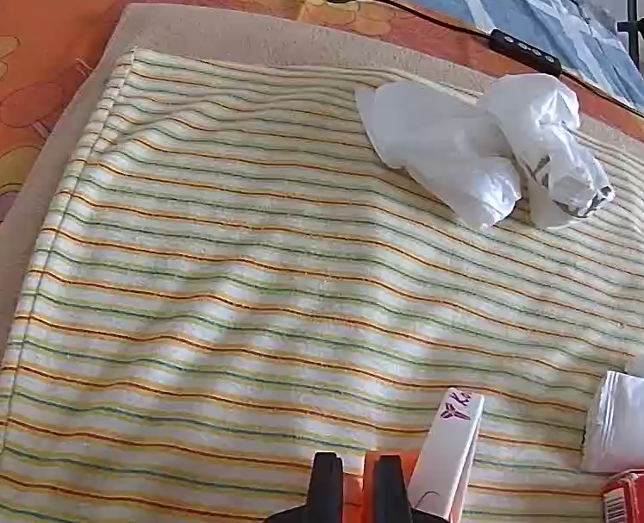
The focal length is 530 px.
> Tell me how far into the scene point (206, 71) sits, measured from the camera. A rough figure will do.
Its depth is about 25cm.
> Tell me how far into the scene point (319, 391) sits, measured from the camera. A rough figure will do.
Its depth is about 17cm.
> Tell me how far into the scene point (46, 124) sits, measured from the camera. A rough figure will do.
Its depth is about 23cm.
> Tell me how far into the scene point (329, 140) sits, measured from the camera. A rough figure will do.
Its depth is about 24cm.
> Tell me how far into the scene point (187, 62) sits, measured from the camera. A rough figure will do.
Its depth is about 26cm.
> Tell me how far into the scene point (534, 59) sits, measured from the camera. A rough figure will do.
Its depth is about 40cm.
